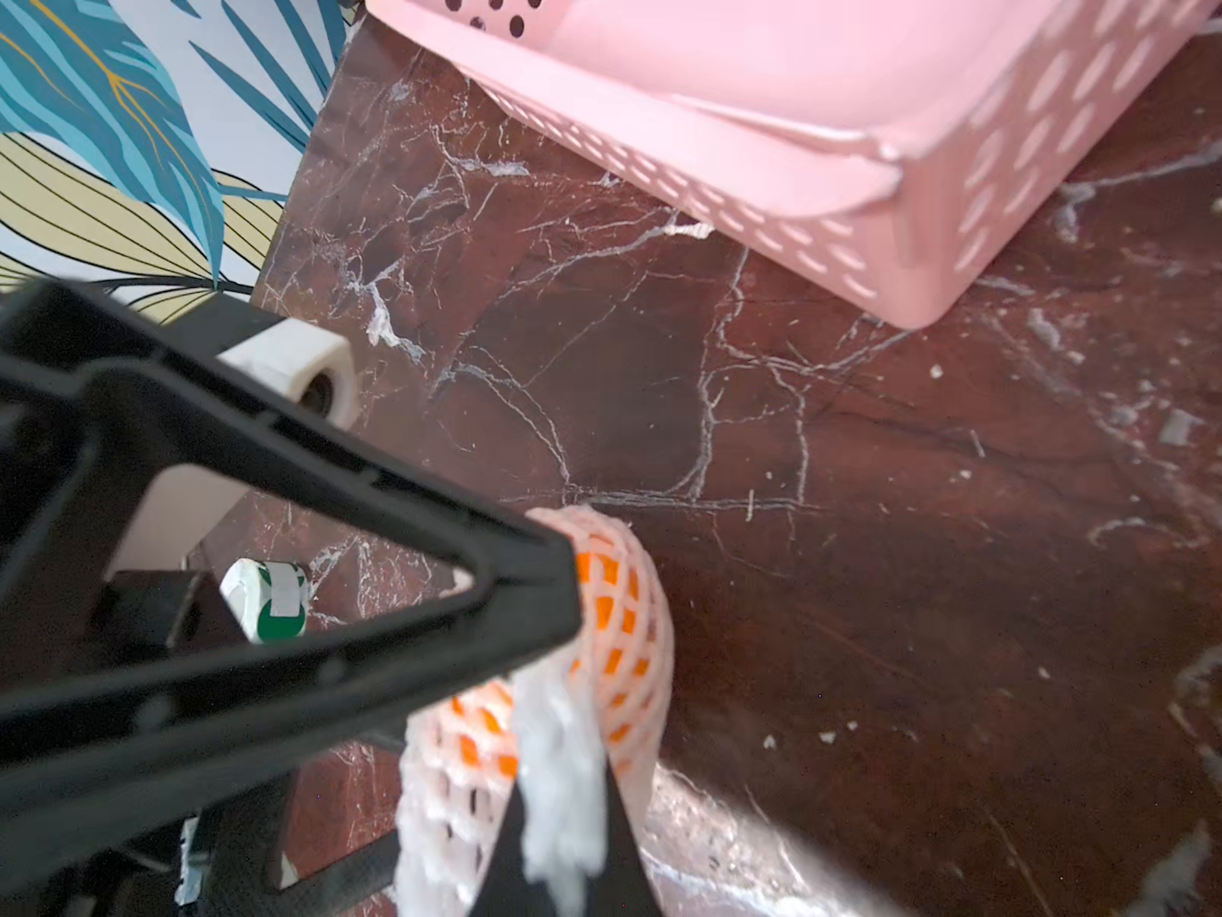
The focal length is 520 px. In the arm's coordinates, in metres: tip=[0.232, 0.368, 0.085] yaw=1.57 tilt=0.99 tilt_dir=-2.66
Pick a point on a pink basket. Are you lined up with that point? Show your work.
Pink basket: at (830, 87)
Going straight down, the gripper lands at: (563, 745)
Gap right in the picture ≈ 0.065 m
Gap up in the picture ≈ 0.183 m
Picture right, in the arm's axes = (cos(yaw), sin(yaw)) = (cos(1.57), sin(1.57)) = (0.001, 1.000)
Picture up, in the arm's axes = (-sin(yaw), cos(yaw)) = (-1.000, 0.001)
Move = gap right * picture right + gap up * picture up = 0.065 * (0.001, 1.000) + 0.183 * (-1.000, 0.001) = (-0.183, 0.065) m
Target = tip + move = (0.232, 0.368) + (-0.183, 0.065) = (0.049, 0.433) m
Distance to move = sqrt((-0.183)^2 + 0.065^2) = 0.194 m
Lined up (within 0.02 m)? 0.194 >= 0.02, so no
